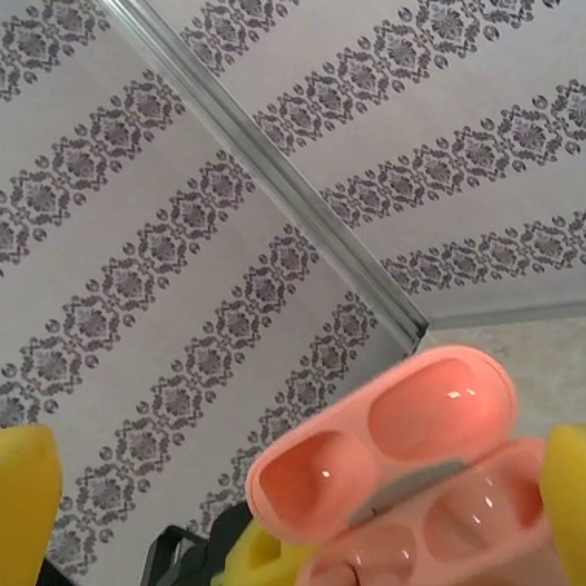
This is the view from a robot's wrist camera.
Question: I need to know whether the case near (406, 451) is less than 7 cm from the hand's fingertips.
Answer: Yes.

